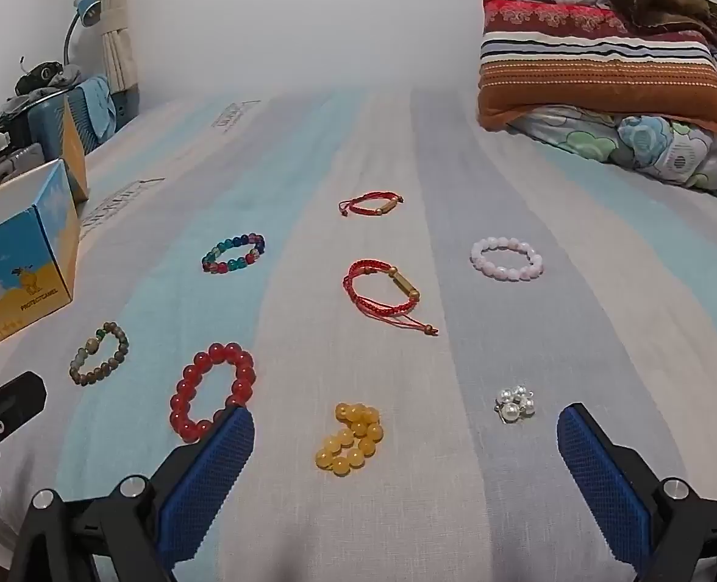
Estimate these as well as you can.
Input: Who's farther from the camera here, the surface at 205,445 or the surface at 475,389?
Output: The surface at 475,389.
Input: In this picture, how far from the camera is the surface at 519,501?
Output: 16.8 cm.
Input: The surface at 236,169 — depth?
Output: 62.8 cm.
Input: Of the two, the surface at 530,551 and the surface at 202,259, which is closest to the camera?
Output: The surface at 530,551.
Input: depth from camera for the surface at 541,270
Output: 32.8 cm.
